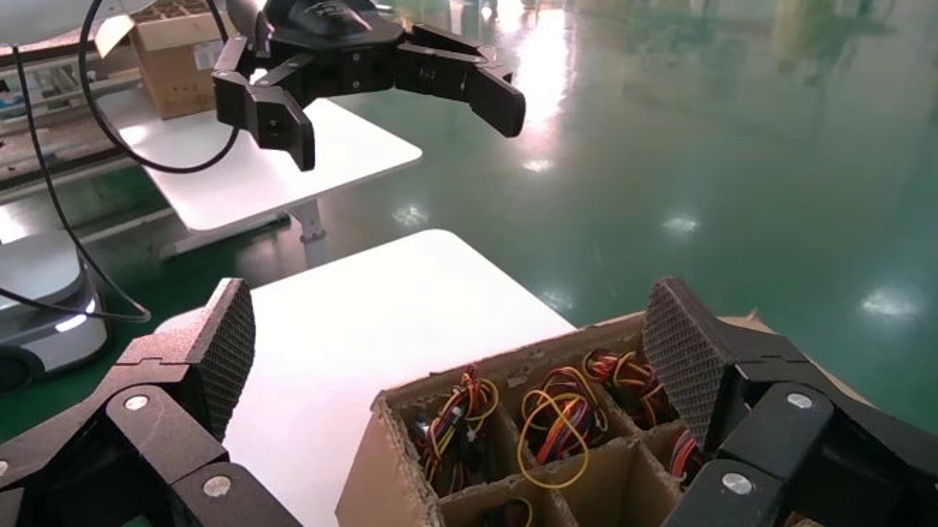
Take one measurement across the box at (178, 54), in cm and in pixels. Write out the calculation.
Actual size ≈ 29.1 cm
Endpoints: (171, 18), (192, 114)
Size in pixels = √((192 − 171)² + (114 − 18)²) = 98 px
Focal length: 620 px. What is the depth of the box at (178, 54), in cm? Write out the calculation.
Depth = focal length × actual size ÷ size in pixels = 620 × 29.1 ÷ 98 = 184.1 cm
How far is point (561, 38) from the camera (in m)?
4.09
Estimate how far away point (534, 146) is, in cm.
282.3
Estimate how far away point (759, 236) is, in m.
2.13
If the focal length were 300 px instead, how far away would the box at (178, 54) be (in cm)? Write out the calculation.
Depth = focal length × actual size ÷ size in pixels = 300 × 29.1 ÷ 98 = 89.1 cm
